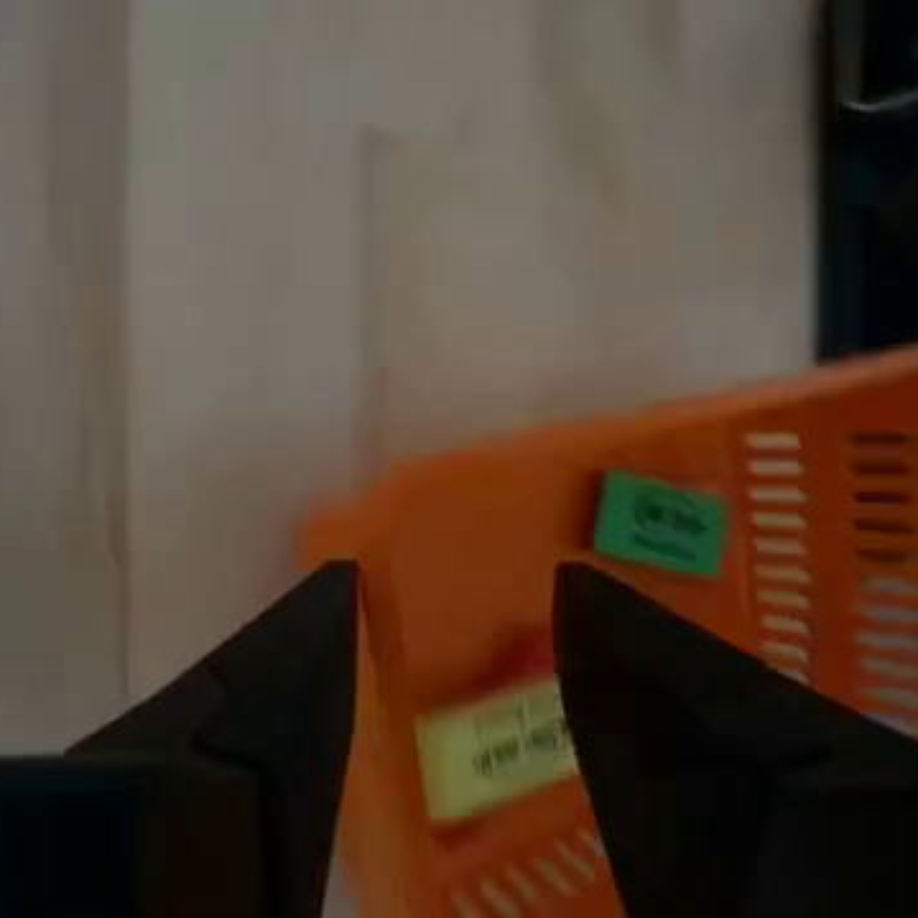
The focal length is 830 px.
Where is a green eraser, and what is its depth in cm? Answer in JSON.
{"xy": [659, 526], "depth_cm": 20.5}
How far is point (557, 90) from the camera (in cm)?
19.4
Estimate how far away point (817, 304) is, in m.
0.245
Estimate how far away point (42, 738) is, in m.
0.142
